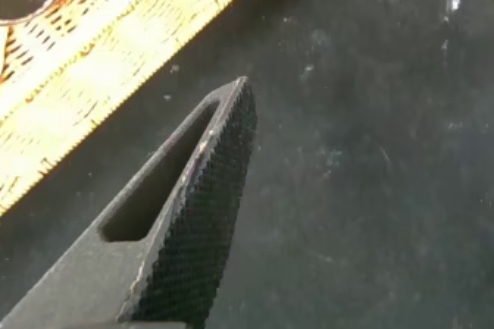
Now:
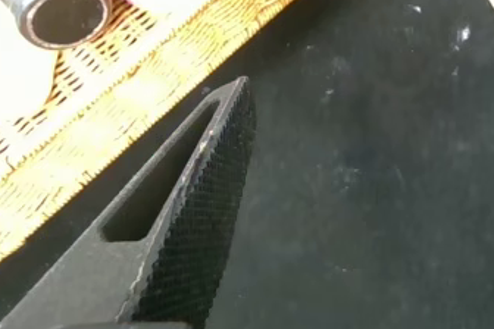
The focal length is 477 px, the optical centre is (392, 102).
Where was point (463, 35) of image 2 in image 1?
[453, 5]
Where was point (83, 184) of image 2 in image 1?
[42, 172]
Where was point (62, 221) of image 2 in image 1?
[21, 212]
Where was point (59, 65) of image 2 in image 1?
[10, 43]
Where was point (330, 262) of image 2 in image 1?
[312, 250]
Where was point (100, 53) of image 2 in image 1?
[56, 29]
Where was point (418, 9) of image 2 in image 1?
out of view
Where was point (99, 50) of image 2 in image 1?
[54, 26]
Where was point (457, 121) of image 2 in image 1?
[448, 98]
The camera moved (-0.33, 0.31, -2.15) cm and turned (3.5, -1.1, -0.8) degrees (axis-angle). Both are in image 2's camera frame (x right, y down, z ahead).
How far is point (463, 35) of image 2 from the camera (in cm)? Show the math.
In image 1: (453, 5)
Lens distortion: small
With the camera's turn undone = (453, 5) rotated by (-3.5, 1.1, 0.8) degrees = (463, 36)
Parallax in y = 36 - 35 = 1 px, too small to triangulate
Estimated depth ≈ 31.1 cm
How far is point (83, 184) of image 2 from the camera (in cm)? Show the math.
In image 1: (42, 172)
Lens distortion: small
With the camera's turn undone = (42, 172) rotated by (-3.5, 1.1, 0.8) degrees = (51, 196)
Parallax in x = 51 - 83 = -32 px
Pixels from centre = 51 - 392 = -341 px
Depth = (focal length * move right - pixels from centre * move ahead) / parallax = (477 * (-0.33) - (-341) * (-2.15)) / (-32) = (-157.41 - 733.15) / (-32) = -890.56 / (-32) = 27.8 cm
